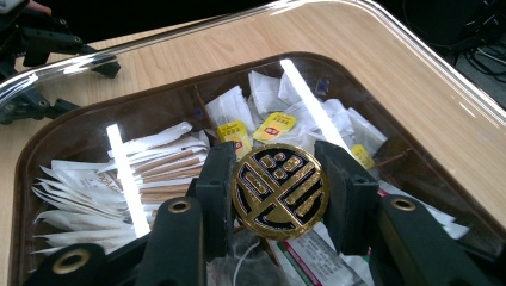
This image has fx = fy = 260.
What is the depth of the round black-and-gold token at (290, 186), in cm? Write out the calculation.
Real span ≈ 3.2 cm
Endpoints: (235, 208), (324, 174)
Span in pixels = sqrt((324 - 235)^2 + (208 - 174)^2) = 95 px
Depth = focal length * real span / span in pixels = 260 * 3.2 / 95 = 8.8 cm
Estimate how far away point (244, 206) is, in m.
0.083
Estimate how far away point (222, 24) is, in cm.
37.8
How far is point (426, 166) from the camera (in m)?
0.182
